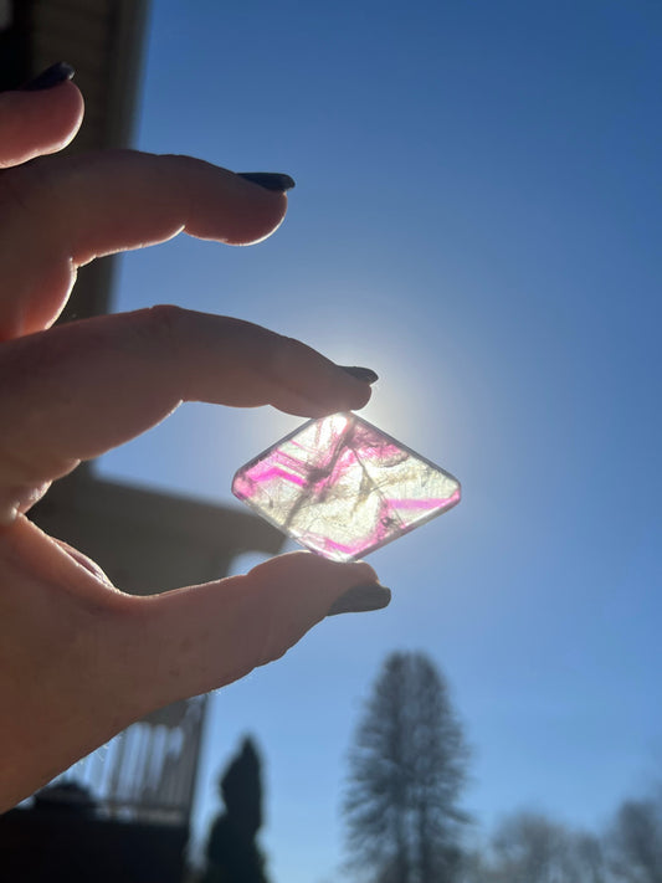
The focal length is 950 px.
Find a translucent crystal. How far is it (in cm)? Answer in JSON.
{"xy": [344, 486], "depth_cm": 21.1}
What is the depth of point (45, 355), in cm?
14.5
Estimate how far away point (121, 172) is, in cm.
17.2
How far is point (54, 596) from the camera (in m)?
0.161
